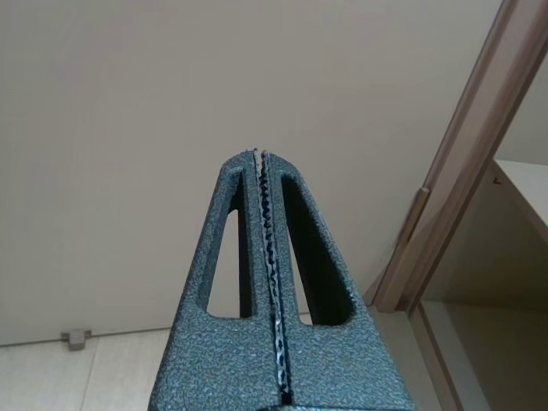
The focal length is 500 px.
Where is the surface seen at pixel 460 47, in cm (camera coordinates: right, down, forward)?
(25.0, -21.6, 71.3)

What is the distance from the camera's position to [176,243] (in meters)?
0.790

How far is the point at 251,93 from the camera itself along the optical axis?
26.12 inches

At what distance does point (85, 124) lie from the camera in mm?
616

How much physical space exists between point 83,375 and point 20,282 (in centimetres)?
20.4

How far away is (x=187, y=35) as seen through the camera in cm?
58.5

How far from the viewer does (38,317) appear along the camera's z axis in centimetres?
79.6

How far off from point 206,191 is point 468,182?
431mm

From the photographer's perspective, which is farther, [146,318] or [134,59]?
[146,318]

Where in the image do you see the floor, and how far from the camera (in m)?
(20,396), 0.778 m

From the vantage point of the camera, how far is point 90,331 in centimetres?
85.6

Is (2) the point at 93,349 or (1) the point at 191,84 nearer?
(1) the point at 191,84

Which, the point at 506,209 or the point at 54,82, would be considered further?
the point at 506,209

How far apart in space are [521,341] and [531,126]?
44.1cm

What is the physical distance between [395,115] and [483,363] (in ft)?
1.635

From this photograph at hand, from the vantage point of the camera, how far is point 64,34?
0.540 metres

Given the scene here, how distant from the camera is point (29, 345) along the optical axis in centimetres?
84.2

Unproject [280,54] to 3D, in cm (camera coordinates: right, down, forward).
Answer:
(0.5, -19.4, 64.0)
